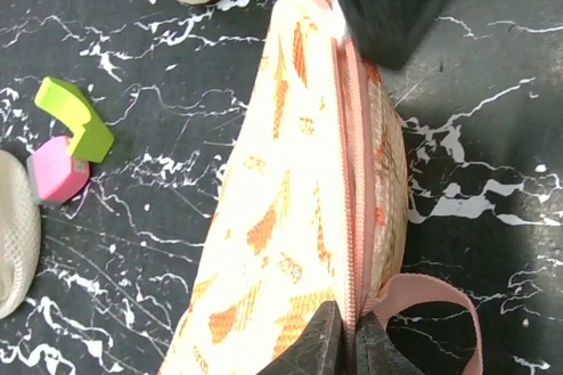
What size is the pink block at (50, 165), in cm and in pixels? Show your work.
True size ~ 4.7 cm
Edge pixels: (37, 148), (74, 195)
Apparent size = sqrt((74 - 37)**2 + (195 - 148)**2) = 60 px
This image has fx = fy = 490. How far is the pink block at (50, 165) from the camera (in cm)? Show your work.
Distance from the camera = focal length * true size / apparent size = 490 * 4.7 / 60 = 38.4 cm
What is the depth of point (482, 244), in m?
0.240
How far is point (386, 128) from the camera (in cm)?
14.9
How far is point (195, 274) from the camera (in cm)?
33.2
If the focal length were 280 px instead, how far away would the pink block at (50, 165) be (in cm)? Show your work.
Distance from the camera = focal length * true size / apparent size = 280 * 4.7 / 60 = 21.9 cm
